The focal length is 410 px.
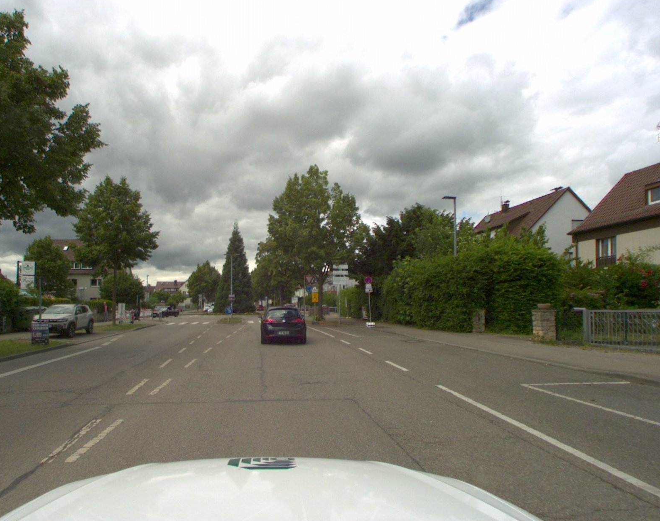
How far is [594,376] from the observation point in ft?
29.3

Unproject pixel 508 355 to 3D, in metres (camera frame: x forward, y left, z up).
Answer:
(11.85, -4.66, -2.58)

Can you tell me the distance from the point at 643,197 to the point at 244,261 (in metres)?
39.2

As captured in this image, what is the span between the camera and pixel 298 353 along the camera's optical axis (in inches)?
488

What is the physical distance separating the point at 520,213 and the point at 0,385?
43689mm

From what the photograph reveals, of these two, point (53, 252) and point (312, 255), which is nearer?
point (312, 255)

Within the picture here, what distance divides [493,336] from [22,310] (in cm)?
2366

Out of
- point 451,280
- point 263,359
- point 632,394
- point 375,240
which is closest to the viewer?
point 632,394

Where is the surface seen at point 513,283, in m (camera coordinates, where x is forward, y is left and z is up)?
(18.53, -7.33, -1.04)

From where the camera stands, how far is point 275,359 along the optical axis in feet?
36.3

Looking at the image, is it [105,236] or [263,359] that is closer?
[263,359]

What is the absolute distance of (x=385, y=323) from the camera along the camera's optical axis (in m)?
28.2

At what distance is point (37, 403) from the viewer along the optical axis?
18.4ft

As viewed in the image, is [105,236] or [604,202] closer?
[105,236]

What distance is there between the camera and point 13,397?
19.4 ft

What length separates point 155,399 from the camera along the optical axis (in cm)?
612

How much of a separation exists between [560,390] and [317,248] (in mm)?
21902

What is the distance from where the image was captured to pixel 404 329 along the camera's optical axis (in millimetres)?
21885

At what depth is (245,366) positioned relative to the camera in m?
9.66

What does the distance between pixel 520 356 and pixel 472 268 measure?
747 cm

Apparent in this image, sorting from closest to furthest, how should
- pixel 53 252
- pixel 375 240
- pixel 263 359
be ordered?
pixel 263 359, pixel 375 240, pixel 53 252

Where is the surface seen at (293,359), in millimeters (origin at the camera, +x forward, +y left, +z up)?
(10990, 1043, -2670)

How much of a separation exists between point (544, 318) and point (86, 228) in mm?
27319
